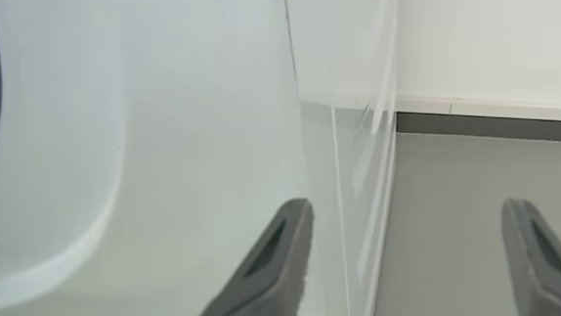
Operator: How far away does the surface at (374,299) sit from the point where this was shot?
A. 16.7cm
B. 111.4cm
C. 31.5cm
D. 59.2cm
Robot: D
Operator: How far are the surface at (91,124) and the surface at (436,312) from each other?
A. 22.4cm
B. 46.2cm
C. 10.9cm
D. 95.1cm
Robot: B
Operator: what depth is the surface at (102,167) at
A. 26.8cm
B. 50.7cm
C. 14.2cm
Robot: A
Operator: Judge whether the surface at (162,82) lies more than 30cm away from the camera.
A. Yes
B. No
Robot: B
